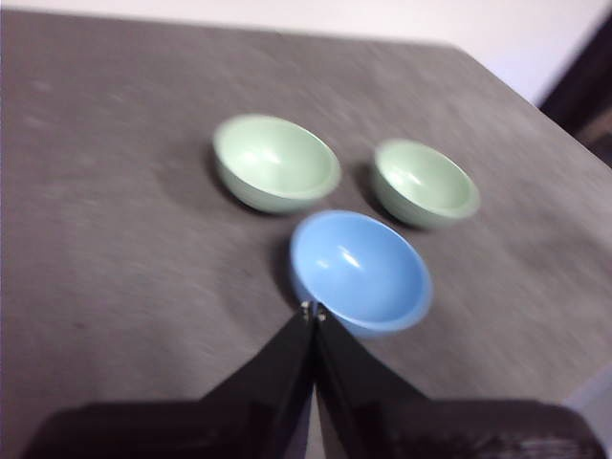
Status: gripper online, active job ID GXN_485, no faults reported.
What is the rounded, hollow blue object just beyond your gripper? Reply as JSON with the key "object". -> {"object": "bowl"}
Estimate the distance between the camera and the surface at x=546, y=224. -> The depth is 26.8 inches.
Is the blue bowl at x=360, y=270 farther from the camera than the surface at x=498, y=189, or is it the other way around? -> The surface at x=498, y=189 is deeper.
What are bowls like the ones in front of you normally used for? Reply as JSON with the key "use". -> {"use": "holding food"}
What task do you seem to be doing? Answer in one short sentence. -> I seem to be reaching for one of the items on the table to pick it up or move it.
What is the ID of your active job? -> GXN_485
